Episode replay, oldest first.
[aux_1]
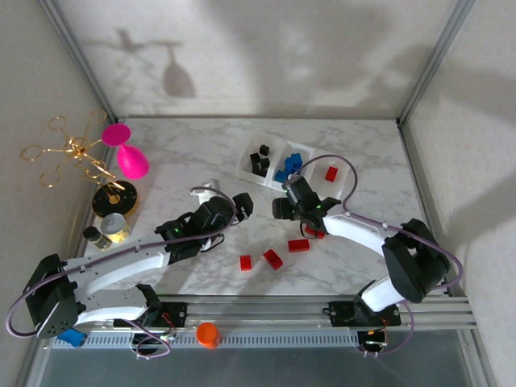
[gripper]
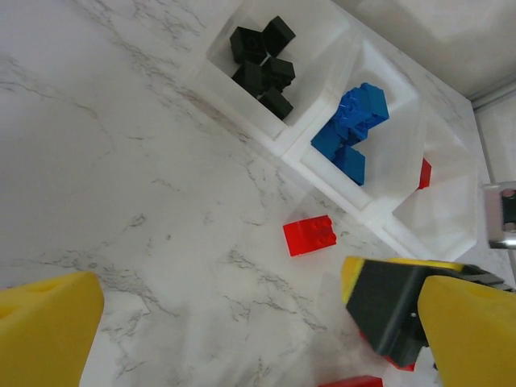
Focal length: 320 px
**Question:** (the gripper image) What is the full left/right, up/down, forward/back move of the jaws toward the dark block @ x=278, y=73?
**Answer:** Estimate: 1.7 centimetres to the right, 1.7 centimetres up and 28.4 centimetres forward.

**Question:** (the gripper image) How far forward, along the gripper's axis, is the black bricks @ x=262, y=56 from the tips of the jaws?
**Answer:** About 30.1 centimetres along the axis.

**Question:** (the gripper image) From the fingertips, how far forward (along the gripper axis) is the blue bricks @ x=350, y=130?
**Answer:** Around 29.2 centimetres forward.

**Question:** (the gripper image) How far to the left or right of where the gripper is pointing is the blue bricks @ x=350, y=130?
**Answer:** About 10.4 centimetres to the right.

